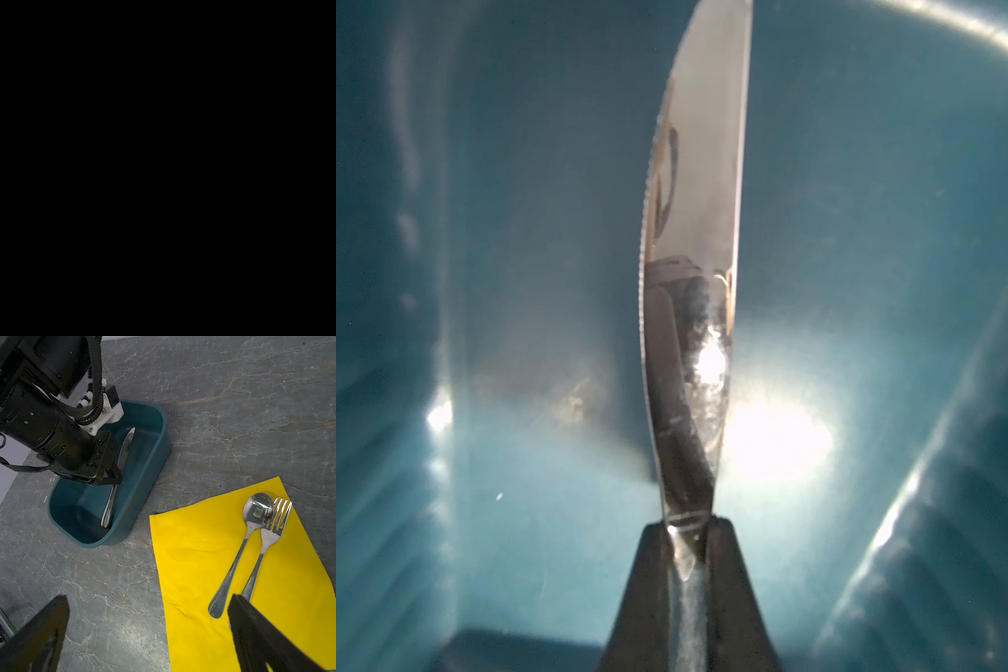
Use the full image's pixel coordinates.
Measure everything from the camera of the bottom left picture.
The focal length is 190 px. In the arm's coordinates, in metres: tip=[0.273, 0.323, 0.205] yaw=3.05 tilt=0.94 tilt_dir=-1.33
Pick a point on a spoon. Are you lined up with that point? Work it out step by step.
Spoon: pixel (239, 557)
Where the gripper would land if lowered straight down: (203, 591)
Error right in the image ≈ 0.051 m
Error up in the image ≈ 0.039 m
Image right, in the arm's axes = (cos(yaw), sin(yaw)) = (cos(3.05), sin(3.05)) = (-0.996, 0.091)
Image up, in the arm's axes = (-sin(yaw), cos(yaw)) = (-0.091, -0.996)
Move = error right × image right + error up × image up = 0.051 × (-0.996, 0.091) + 0.039 × (-0.091, -0.996) = (-0.054, -0.034) m
Goal = tip + move = (0.273, 0.323) + (-0.054, -0.034) = (0.219, 0.289) m
Distance to move = √((-0.054)² + (-0.034)²) = 0.064 m
Lined up (within 0.02 m)? 0.064 ≥ 0.02, so no
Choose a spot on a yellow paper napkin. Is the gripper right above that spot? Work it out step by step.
Yellow paper napkin: pixel (196, 569)
Where the gripper would land if lowered straight down: (203, 591)
Error right in the image ≈ -0.007 m
Error up in the image ≈ 0.028 m
Image right, in the arm's axes = (cos(yaw), sin(yaw)) = (cos(3.05), sin(3.05)) = (-0.996, 0.091)
Image up, in the arm's axes = (-sin(yaw), cos(yaw)) = (-0.091, -0.996)
Move = error right × image right + error up × image up = -0.007 × (-0.996, 0.091) + 0.028 × (-0.091, -0.996) = (0.004, -0.029) m
Goal = tip + move = (0.273, 0.323) + (0.004, -0.029) = (0.277, 0.294) m
Distance to move = √(0.004² + (-0.029)²) = 0.029 m
Lined up (within 0.02 m)? 0.029 ≥ 0.02, so no
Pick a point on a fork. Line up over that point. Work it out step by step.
Fork: pixel (266, 545)
Where the gripper would land if lowered straight down: (203, 591)
Error right in the image ≈ 0.085 m
Error up in the image ≈ 0.051 m
Image right, in the arm's axes = (cos(yaw), sin(yaw)) = (cos(3.05), sin(3.05)) = (-0.996, 0.091)
Image up, in the arm's axes = (-sin(yaw), cos(yaw)) = (-0.091, -0.996)
Move = error right × image right + error up × image up = 0.085 × (-0.996, 0.091) + 0.051 × (-0.091, -0.996) = (-0.089, -0.043) m
Goal = tip + move = (0.273, 0.323) + (-0.089, -0.043) = (0.184, 0.280) m
Distance to move = √((-0.089)² + (-0.043)²) = 0.099 m
Lined up already (within 0.02 m)? 0.099 ≥ 0.02, so no
